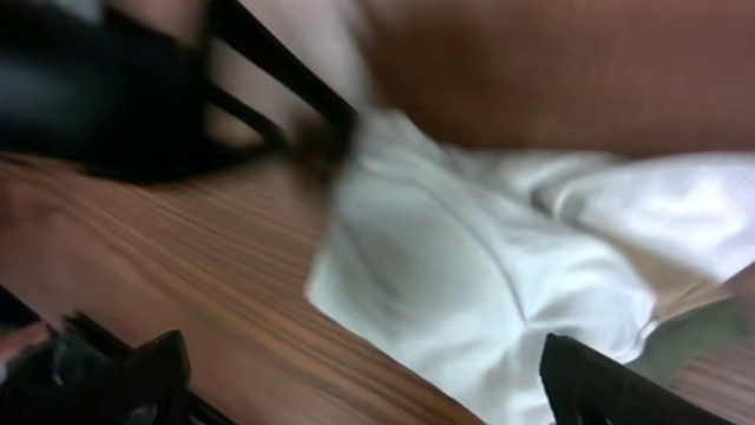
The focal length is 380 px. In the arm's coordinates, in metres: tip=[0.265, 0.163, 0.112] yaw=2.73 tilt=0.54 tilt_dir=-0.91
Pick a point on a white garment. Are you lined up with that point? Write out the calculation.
White garment: at (493, 249)
Going straight down, the gripper lands at: (482, 242)
Error right in the image ≈ 0.006 m
Error up in the image ≈ -0.003 m
Image right, in the arm's axes = (cos(yaw), sin(yaw)) = (cos(2.73), sin(2.73)) = (-0.916, 0.400)
Image up, in the arm's axes = (-sin(yaw), cos(yaw)) = (-0.400, -0.916)
Move = error right * image right + error up * image up = 0.006 * (-0.916, 0.400) + (-0.003) * (-0.400, -0.916) = (-0.004, 0.005) m
Goal = tip + move = (0.265, 0.163) + (-0.004, 0.005) = (0.261, 0.168) m
Distance to move = sqrt((-0.004)^2 + 0.005^2) = 0.006 m
Lined up (within 0.02 m)? 0.006 < 0.02, so yes
